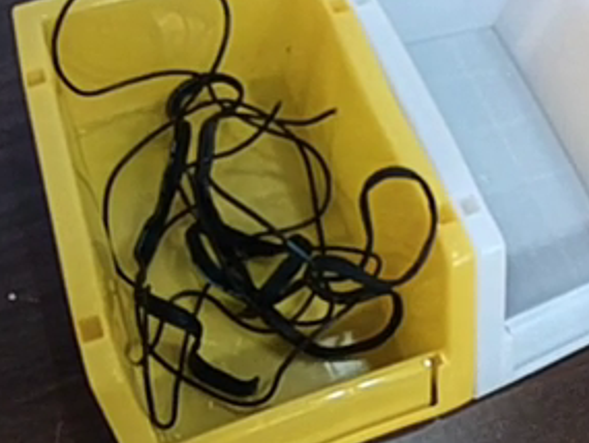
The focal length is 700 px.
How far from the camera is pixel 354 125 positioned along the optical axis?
25.0 centimetres

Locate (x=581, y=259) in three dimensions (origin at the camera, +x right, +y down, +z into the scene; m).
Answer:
(0.132, 0.018, 0.302)

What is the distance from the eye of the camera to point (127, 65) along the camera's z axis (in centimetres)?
27.3

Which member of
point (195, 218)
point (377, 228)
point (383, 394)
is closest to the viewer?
point (383, 394)

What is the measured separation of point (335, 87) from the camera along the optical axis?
0.850ft

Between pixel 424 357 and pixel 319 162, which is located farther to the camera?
pixel 319 162

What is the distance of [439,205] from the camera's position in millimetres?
219

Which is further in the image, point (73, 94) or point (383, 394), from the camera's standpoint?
point (73, 94)

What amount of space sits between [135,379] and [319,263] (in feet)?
0.261

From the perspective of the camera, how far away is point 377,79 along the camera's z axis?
0.772 feet

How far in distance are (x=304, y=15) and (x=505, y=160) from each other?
4.80 inches

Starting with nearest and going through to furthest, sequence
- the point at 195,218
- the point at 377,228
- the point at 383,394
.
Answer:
the point at 383,394, the point at 377,228, the point at 195,218

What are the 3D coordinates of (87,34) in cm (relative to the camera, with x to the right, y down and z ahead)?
(-7.8, -6.9, 24.7)

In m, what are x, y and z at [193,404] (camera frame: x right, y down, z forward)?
(-0.039, 0.070, 0.258)

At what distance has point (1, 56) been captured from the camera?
12.35 inches

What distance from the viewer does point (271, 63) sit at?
0.308 m

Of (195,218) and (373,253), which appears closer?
(373,253)

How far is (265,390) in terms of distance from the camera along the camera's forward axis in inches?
10.39

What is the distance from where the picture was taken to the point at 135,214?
286mm

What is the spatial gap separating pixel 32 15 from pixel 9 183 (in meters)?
0.087

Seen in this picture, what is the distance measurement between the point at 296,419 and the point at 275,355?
51 mm

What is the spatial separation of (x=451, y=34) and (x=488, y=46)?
21 millimetres

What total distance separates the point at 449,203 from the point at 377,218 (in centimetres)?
4.1
